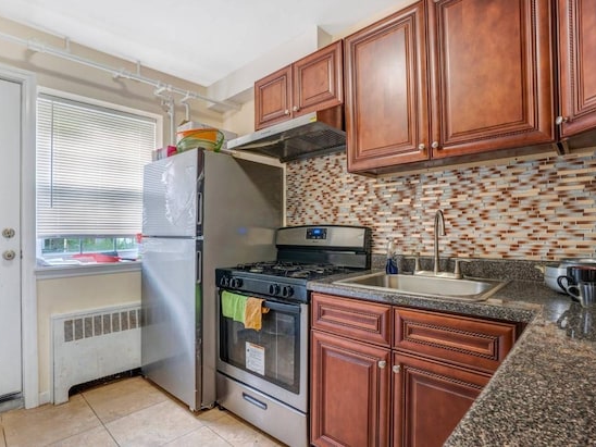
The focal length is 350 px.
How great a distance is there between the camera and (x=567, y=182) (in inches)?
63.1

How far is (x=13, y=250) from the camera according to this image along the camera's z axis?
7.16 feet

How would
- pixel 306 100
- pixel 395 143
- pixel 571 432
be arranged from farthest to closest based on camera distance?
pixel 306 100
pixel 395 143
pixel 571 432

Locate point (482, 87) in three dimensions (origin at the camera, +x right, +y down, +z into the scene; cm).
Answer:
(80, -59, 152)

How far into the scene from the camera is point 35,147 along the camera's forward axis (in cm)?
226

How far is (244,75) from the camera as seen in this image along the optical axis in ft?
9.45

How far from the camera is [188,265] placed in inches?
84.9

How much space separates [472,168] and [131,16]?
2.27 meters

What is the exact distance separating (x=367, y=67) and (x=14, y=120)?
88.3 inches

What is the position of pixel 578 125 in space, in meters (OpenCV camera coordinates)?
(1.01, -0.35, 1.28)

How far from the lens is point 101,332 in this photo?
2444 mm

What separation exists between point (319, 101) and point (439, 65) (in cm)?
70

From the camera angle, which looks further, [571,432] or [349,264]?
[349,264]

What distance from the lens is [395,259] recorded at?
208 centimetres

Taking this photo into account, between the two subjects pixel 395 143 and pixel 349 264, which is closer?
pixel 395 143

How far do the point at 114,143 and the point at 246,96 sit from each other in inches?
45.6

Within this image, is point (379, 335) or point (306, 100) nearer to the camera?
point (379, 335)

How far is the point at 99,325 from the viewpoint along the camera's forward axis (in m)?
2.44

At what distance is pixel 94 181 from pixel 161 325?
1221 mm

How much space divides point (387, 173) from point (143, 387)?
227 centimetres

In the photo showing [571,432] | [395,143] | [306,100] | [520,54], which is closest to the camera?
[571,432]

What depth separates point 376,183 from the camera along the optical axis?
2.22 metres

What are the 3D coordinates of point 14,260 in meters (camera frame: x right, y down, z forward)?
(-1.84, 0.24, 2.19)
